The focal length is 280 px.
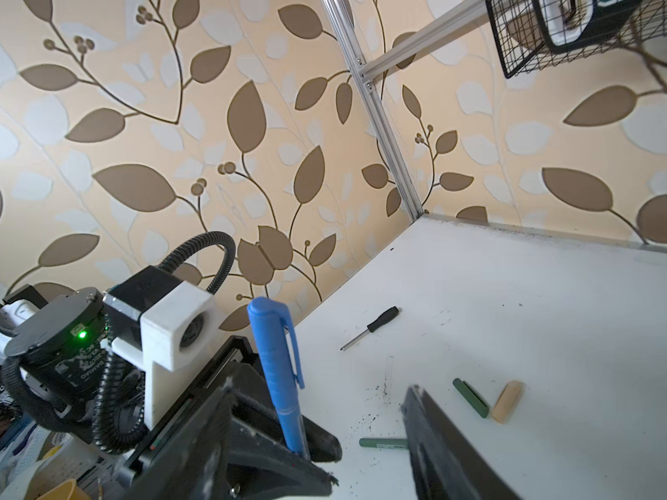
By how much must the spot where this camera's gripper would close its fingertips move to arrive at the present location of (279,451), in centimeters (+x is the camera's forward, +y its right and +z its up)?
(5.8, -2.3, -5.4)

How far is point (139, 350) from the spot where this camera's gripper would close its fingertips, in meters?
0.108

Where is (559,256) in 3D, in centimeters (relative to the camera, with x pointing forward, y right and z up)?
(52.9, 40.5, -1.1)

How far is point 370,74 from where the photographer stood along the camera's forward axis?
728 mm

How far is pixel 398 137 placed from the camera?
2.672 feet

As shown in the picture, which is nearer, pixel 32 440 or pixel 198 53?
pixel 198 53

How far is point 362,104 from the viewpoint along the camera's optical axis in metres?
0.799

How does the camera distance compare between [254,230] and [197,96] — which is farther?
[254,230]

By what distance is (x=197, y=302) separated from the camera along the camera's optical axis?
0.467ft

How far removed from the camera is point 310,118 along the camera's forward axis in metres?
0.739

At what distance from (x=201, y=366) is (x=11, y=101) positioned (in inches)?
26.45

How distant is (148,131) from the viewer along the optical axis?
58.2 cm

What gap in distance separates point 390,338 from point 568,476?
29.4cm

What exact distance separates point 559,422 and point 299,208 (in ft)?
2.068

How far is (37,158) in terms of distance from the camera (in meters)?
0.511

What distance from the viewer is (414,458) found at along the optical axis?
3.03 inches

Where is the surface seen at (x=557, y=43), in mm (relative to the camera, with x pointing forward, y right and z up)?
(299, 231, 202)

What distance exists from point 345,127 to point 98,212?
633 millimetres

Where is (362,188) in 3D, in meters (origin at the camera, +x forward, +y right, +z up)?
(0.853, 0.088, 0.176)

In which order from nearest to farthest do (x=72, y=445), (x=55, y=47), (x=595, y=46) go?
(x=595, y=46) → (x=55, y=47) → (x=72, y=445)

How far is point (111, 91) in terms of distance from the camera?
54.1cm

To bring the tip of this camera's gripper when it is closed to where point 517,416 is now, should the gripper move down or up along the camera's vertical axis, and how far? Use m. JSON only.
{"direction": "down", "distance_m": 0.149}

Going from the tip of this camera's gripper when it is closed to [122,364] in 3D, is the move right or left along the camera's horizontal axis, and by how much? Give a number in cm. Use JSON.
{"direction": "left", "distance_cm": 11.5}

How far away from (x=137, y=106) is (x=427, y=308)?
0.724 metres

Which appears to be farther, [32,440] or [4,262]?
[32,440]

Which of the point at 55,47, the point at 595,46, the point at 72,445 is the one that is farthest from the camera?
the point at 72,445

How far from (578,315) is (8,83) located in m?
1.027
